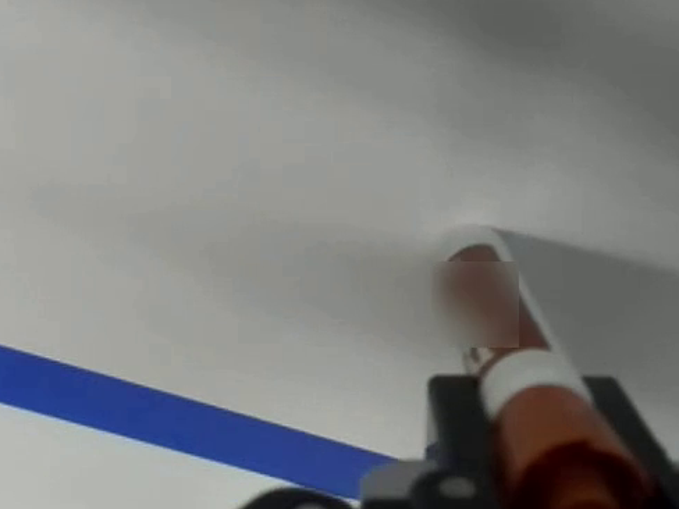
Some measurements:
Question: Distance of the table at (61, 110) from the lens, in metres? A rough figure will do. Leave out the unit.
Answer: 0.22

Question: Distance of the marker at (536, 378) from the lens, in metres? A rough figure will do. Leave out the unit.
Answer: 0.16

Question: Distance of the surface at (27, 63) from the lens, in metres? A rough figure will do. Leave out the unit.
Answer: 0.21

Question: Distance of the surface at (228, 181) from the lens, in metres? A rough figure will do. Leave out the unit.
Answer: 0.23

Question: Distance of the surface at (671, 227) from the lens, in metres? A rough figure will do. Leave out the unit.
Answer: 0.23

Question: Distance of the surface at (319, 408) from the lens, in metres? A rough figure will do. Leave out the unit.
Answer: 0.28

